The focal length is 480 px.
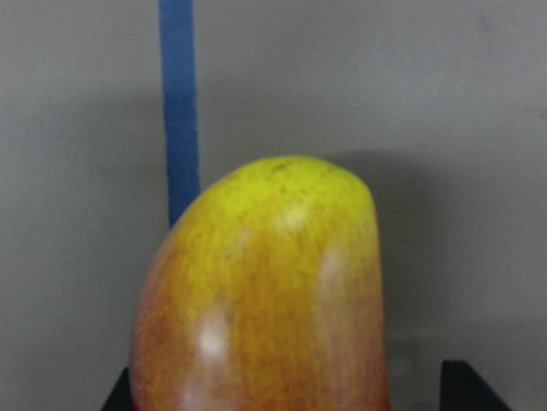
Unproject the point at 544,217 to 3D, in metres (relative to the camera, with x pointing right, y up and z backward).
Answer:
(0.084, -0.004, -0.151)

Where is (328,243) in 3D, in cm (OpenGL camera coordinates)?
(1.2, -0.8, -10.3)

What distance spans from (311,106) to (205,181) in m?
0.039

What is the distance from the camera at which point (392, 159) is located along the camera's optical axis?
147mm

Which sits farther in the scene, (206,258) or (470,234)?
(470,234)

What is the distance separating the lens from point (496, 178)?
14.9cm

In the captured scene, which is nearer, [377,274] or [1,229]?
[377,274]

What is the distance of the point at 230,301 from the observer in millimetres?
96

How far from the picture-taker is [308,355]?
99 mm

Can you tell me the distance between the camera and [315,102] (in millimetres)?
143

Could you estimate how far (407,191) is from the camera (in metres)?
0.148

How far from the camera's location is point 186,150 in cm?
14.3

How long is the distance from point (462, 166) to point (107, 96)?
0.109 metres

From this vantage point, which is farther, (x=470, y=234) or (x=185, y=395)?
(x=470, y=234)

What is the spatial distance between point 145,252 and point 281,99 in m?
0.063

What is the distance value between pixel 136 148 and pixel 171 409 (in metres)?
0.076

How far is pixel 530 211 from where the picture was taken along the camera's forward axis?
15.1 centimetres

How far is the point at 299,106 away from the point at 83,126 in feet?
0.212

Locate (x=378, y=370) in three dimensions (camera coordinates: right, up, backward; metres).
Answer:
(0.024, -0.038, -0.112)

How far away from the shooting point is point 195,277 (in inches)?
3.89

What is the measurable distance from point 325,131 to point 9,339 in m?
0.119
